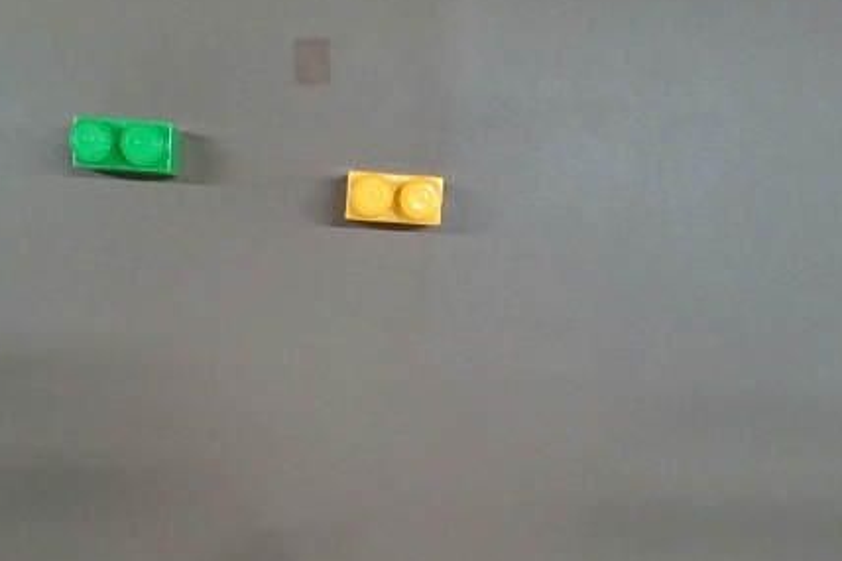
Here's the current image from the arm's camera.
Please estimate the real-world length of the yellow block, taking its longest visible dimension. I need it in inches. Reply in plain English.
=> 2.4 in or so.
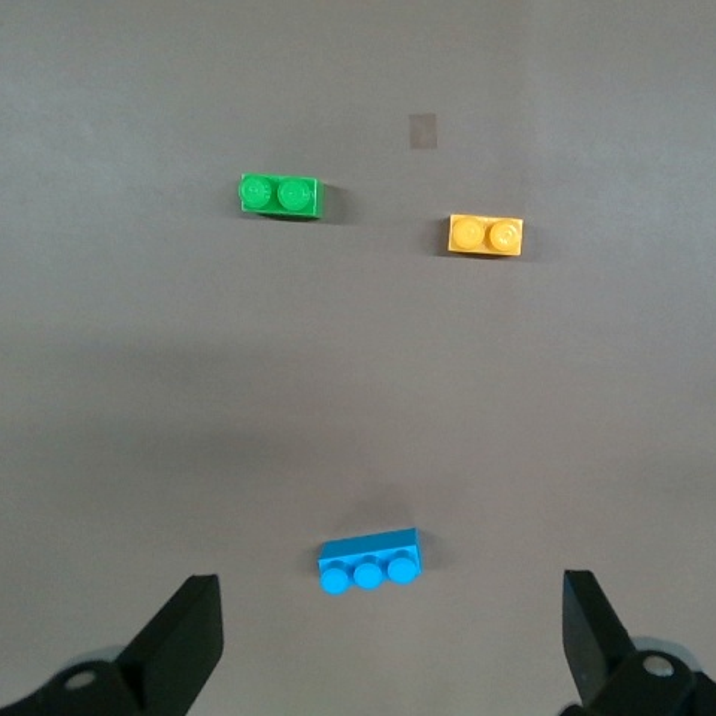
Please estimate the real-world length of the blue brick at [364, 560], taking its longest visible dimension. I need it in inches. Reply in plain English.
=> 3.7 in or so.
